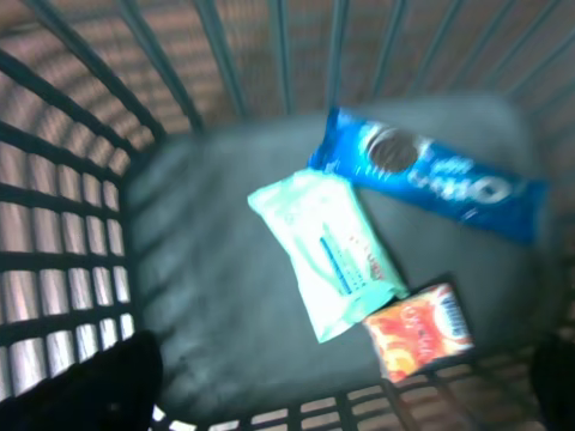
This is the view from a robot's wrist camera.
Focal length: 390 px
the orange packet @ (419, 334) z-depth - 12 inches
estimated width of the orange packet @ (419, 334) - 2 inches
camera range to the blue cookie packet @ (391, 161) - 13 inches
